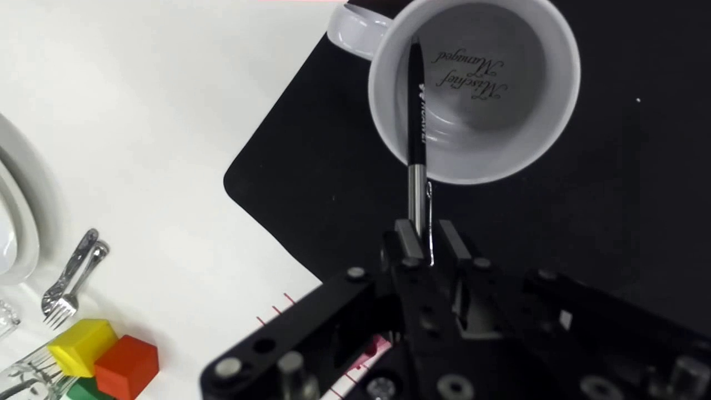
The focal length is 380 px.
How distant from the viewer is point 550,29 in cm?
15.8

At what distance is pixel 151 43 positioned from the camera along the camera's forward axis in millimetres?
312

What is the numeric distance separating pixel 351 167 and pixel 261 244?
0.127 meters

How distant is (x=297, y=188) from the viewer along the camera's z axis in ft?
1.077

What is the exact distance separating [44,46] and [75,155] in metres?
0.103

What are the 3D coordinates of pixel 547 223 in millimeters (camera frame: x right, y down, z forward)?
(146, 18, 281)

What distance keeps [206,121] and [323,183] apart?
115mm

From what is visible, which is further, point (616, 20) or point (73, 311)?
point (73, 311)

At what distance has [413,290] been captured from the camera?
0.105 meters

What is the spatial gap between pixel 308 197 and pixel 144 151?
0.167 m

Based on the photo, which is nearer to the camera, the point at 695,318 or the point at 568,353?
the point at 568,353

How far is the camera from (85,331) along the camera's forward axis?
477mm

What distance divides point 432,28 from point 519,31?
0.051 metres

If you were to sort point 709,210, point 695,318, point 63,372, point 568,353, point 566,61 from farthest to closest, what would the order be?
point 63,372 > point 695,318 > point 709,210 > point 566,61 > point 568,353

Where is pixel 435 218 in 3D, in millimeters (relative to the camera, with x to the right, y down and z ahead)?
(68, 15, 303)

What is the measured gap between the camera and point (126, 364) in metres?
0.458

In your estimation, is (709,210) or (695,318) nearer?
(709,210)

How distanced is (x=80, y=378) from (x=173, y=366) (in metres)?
0.115

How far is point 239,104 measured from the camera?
31.2cm

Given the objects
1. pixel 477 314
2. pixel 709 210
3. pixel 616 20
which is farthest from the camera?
pixel 709 210

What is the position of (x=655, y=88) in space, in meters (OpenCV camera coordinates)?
(0.186, -0.068, 0.231)

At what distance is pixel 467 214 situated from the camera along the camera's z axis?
295 millimetres

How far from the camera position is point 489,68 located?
243 mm
